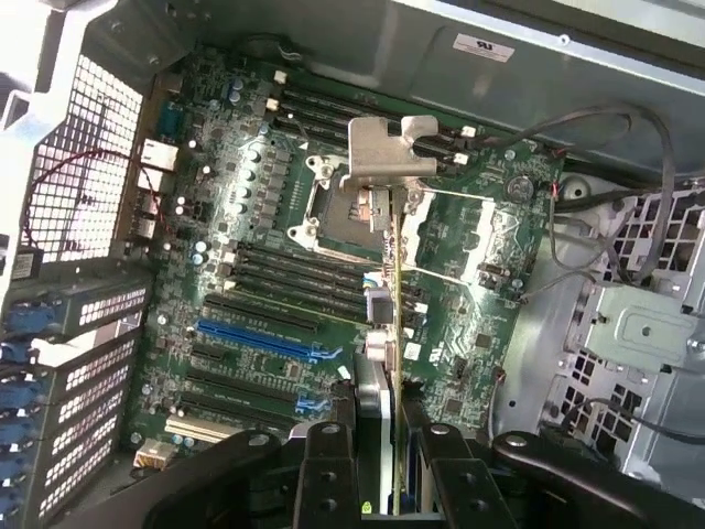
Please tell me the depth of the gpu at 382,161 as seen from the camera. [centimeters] 13
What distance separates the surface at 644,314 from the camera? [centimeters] 27
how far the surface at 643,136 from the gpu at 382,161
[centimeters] 22
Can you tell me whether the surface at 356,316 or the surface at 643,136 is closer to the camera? surface at 643,136
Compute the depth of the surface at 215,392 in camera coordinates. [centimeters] 35
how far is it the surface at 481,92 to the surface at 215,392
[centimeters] 30
